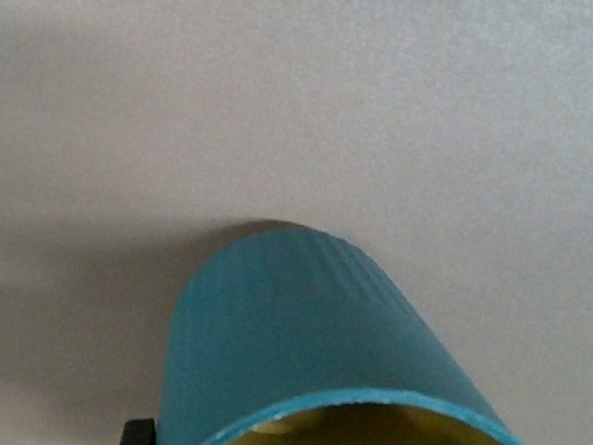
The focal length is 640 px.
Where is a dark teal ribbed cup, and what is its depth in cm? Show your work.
Location: (291, 325)
Edges: (167, 375), (516, 438)
Size in pixels = √((516 - 167)² + (438 - 375)²) = 355 px
Actual size ≈ 7.4 cm
Depth = focal length × actual size / size in pixels = 640 × 7.4 / 355 = 13.3 cm
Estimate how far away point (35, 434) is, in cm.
22.7
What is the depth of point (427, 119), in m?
0.192
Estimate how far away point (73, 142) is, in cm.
19.4
